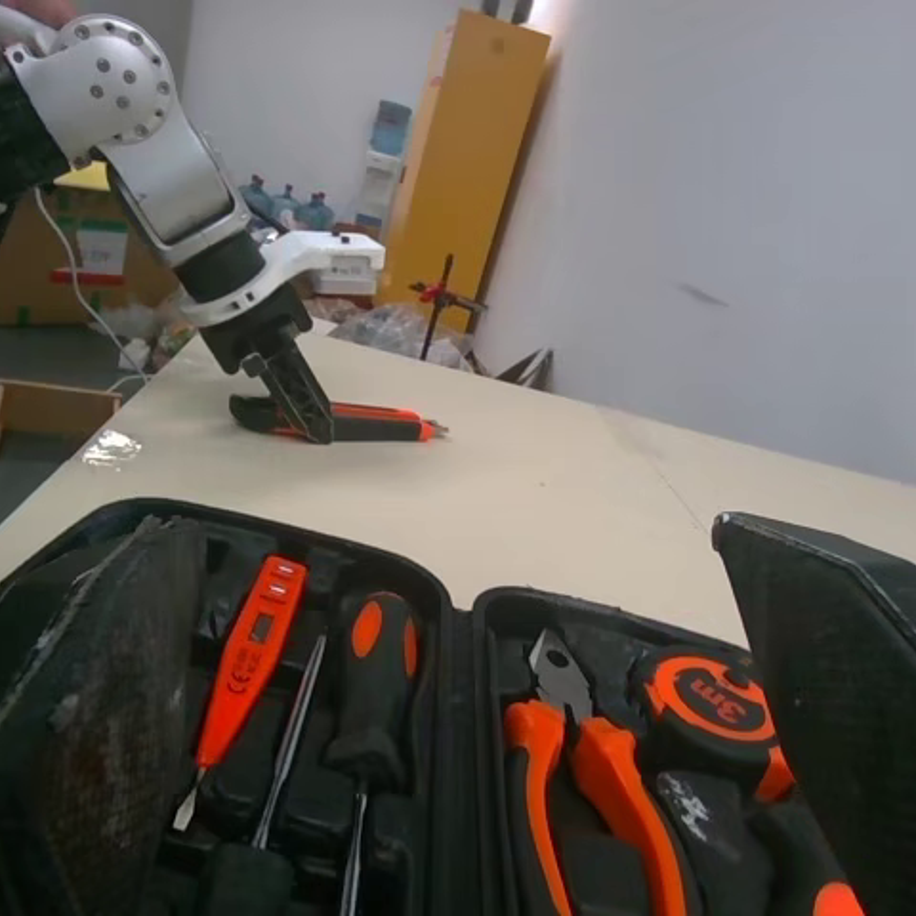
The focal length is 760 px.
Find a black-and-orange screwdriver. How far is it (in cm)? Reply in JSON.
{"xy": [380, 647], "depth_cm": 25.2}
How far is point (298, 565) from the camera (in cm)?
29.5
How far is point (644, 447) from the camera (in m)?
0.662
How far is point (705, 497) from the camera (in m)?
0.585
